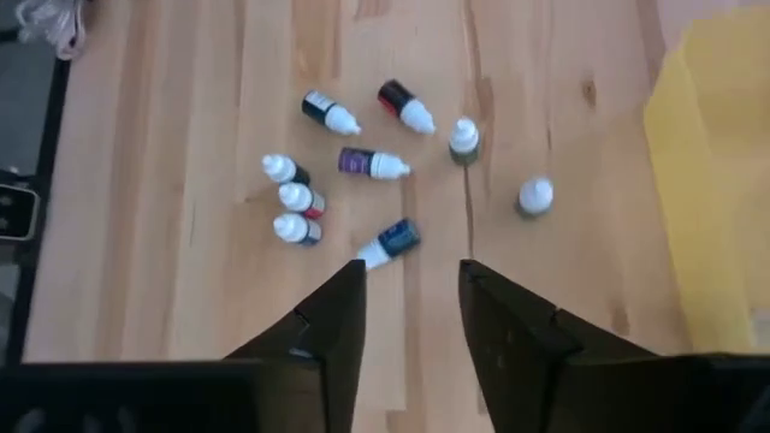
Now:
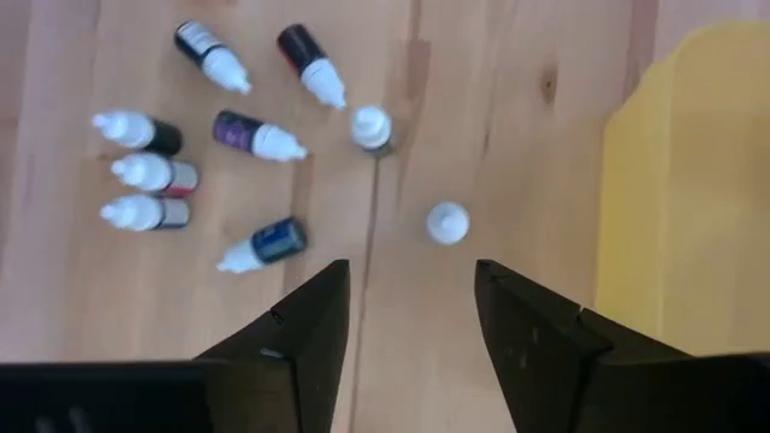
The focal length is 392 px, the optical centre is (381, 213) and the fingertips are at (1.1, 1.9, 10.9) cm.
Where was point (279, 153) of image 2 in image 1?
[391, 171]
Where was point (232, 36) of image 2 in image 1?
[341, 98]
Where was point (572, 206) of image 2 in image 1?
[631, 178]
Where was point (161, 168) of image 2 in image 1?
[306, 192]
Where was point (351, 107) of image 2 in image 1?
[439, 131]
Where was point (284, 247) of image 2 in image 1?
[406, 240]
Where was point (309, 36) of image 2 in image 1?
[401, 86]
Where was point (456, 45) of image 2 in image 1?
[511, 75]
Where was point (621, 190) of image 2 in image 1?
[669, 156]
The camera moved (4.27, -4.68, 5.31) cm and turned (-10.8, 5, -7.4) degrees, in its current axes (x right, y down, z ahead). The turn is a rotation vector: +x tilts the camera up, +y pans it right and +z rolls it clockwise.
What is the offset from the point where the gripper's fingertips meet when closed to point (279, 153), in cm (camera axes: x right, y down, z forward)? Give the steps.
In image 1: (391, 171)
Lens distortion: small
Without the rotation = (391, 171) rotated by (10.8, -5, 7.4) degrees = (367, 93)
Disparity in x = 367 - 279 = 88 px
Pixels from centre = 367 - 381 = -14 px
Depth = (focal length · move right - pixels from centre · move ahead) / disparity = (392 · 4.27 - (-14) · 5.31) / 88 = (1673.84 - (-74.34)) / 88 = 1748.18 / 88 = 19.9 cm
Right of the camera = (x - centre x) · depth / focal length = (279 - 381) · 19.9 / 392 = -5.2 cm
Down from the camera = (y - centre y) · depth / focal length = (153 - 213) · 19.9 / 392 = -3.0 cm
From the fingertips = (right, down, depth) - fingertips = (-5.2, -3.0, 19.9) - (1.1, 1.9, 10.9) = (-6.3, -4.9, 9.0) cm
Between the fingers? no
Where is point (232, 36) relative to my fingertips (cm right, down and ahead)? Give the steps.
In image 1: (341, 98)
Lens distortion: small
Without the rotation = (341, 98) rotated by (10.8, -5, 7.4) degrees = (323, 3)
Disparity in x = 323 - 232 = 91 px
Pixels from centre = 323 - 381 = -58 px
Depth = (focal length · move right - pixels from centre · move ahead) / disparity = (392 · 4.27 - (-58) · 5.31) / 91 = (1673.84 - (-307.98)) / 91 = 1981.82 / 91 = 21.8 cm
Right of the camera ≈ -8.4 cm
Down from the camera ≈ -10.0 cm
From the fingertips = (right, down, depth) - fingertips = (-8.4, -10.0, 21.8) - (1.1, 1.9, 10.9) = (-9.5, -11.9, 10.9) cm
Between the fingers? no
